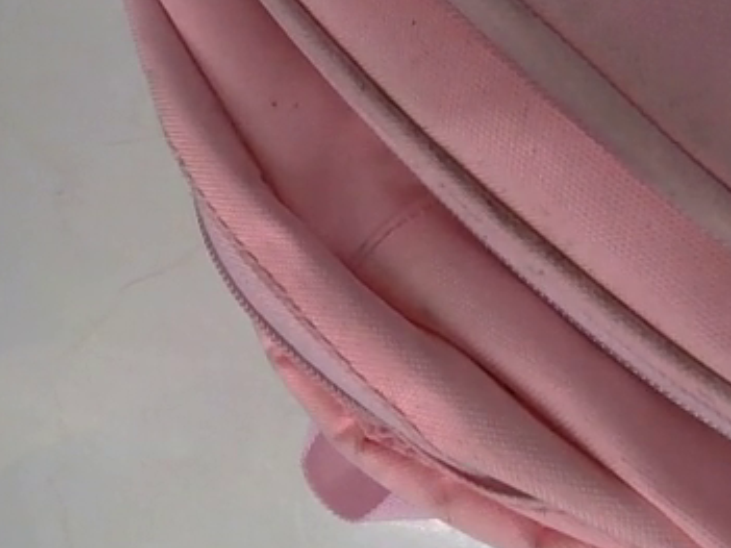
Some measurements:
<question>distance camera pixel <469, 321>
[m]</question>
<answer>0.145 meters</answer>
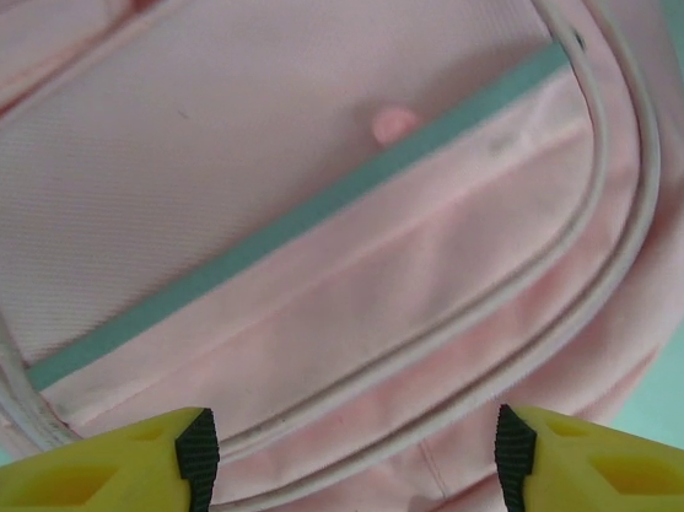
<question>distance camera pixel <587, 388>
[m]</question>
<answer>0.191 meters</answer>
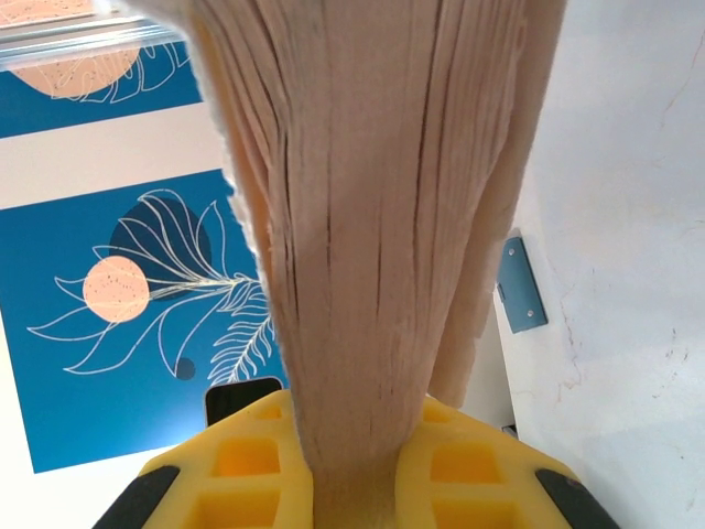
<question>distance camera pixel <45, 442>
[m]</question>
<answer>0.669 meters</answer>
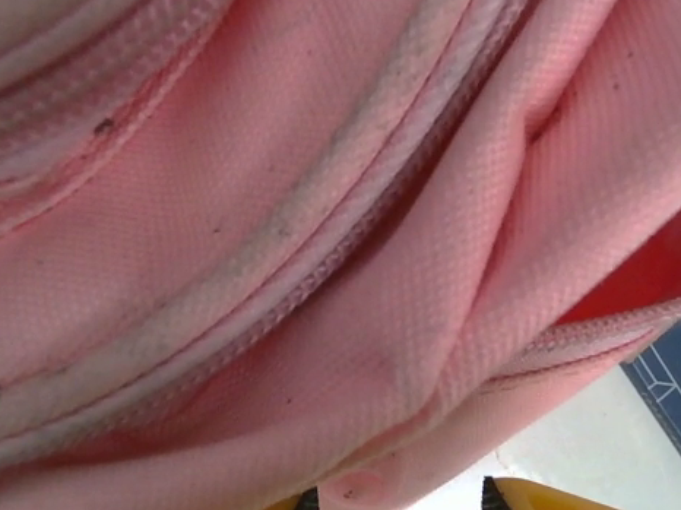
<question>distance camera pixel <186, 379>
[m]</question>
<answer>0.068 meters</answer>
